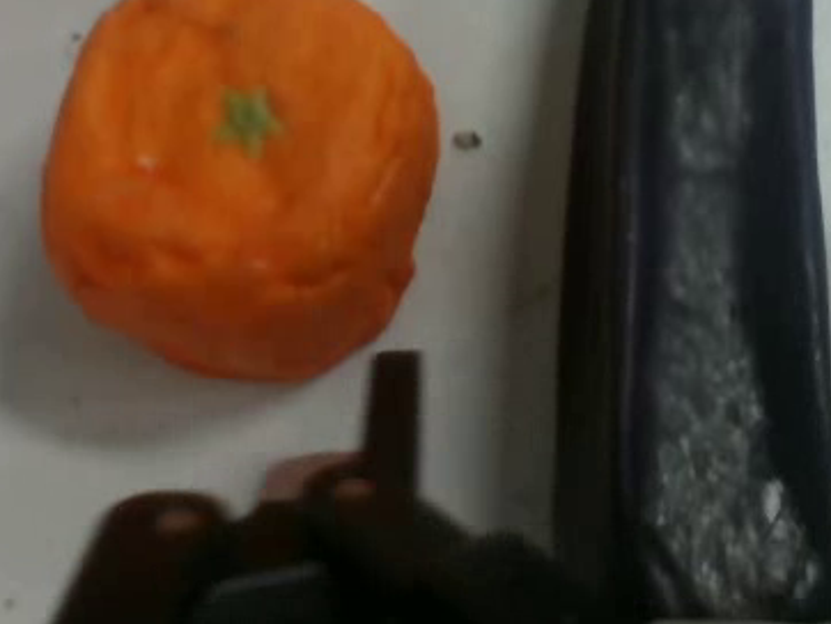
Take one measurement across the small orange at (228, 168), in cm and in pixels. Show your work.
Real span ~ 5.4 cm
Opposite edges: (56, 130), (423, 212)
Apparent span = sqrt((423 - 56)**2 + (212 - 130)**2) = 376 px
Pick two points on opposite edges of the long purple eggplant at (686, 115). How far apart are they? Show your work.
Real span ~ 3.7 cm
Opposite edges: (579, 118), (813, 113)
Apparent span = sqrt((813 - 579)**2 + (118 - 113)**2) = 234 px
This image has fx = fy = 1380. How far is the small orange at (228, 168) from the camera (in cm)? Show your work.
Depth = focal length * real span / apparent span = 1380 * 5.4 / 376 = 19.8 cm
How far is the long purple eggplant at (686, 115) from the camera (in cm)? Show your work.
Depth = focal length * real span / apparent span = 1380 * 3.7 / 234 = 21.8 cm
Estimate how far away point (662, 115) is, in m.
0.215
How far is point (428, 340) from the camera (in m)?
0.227
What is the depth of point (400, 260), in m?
0.209
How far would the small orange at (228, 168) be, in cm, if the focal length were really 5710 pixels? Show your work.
Depth = focal length * real span / apparent span = 5710 * 5.4 / 376 = 82.0 cm
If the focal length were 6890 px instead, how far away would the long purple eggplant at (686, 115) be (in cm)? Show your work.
Depth = focal length * real span / apparent span = 6890 * 3.7 / 234 = 108.9 cm
